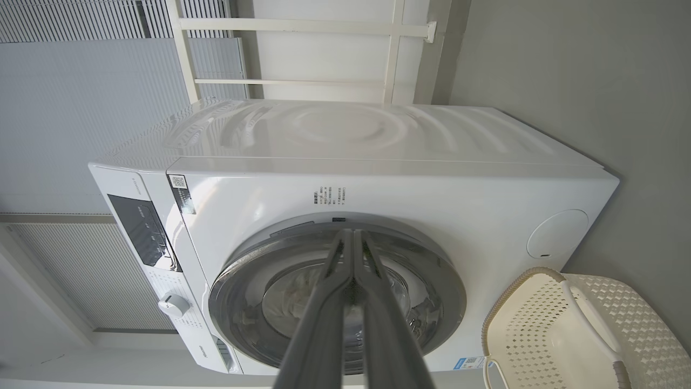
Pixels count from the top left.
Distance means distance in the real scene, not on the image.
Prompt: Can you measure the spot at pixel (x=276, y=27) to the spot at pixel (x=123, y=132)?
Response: about 736 mm

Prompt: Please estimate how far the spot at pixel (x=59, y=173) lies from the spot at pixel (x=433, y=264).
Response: about 1525 mm

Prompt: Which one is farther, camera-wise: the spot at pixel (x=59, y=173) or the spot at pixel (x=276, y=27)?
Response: the spot at pixel (x=59, y=173)

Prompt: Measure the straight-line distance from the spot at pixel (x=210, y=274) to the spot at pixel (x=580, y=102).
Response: about 719 mm

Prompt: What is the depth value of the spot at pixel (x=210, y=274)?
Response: about 427 mm

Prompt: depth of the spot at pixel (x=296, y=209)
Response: about 368 mm

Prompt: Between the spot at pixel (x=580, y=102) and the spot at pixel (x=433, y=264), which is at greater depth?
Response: the spot at pixel (x=580, y=102)

